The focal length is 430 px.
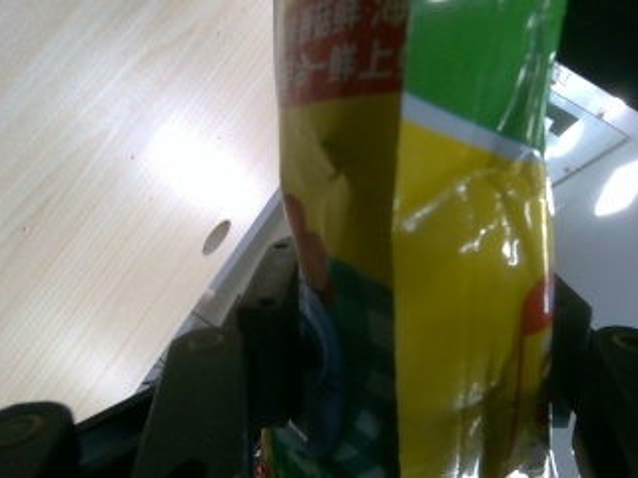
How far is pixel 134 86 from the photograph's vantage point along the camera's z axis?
0.875ft

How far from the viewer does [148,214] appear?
1.203 ft

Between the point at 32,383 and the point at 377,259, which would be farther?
the point at 32,383

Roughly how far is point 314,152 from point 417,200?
0.017 m

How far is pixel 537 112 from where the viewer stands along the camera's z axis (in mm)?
61

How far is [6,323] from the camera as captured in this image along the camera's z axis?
29.8cm

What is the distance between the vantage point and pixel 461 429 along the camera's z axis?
67 mm

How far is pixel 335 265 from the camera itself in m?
0.066

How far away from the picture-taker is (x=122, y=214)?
0.336 m

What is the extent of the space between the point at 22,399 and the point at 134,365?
0.577 ft

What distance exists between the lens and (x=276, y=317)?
74mm

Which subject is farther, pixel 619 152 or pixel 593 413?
pixel 619 152

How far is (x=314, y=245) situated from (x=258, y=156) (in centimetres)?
44.1

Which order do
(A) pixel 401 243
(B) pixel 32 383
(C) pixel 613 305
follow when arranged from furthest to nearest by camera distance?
(C) pixel 613 305
(B) pixel 32 383
(A) pixel 401 243

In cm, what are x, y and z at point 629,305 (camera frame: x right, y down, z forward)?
(187.1, 40.4, 246.2)

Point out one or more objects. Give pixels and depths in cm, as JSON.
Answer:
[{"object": "bag", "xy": [429, 247], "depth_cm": 6.1}]

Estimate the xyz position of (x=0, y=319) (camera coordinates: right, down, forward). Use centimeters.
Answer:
(-20.1, 5.2, 29.0)

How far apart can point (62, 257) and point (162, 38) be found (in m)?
0.160
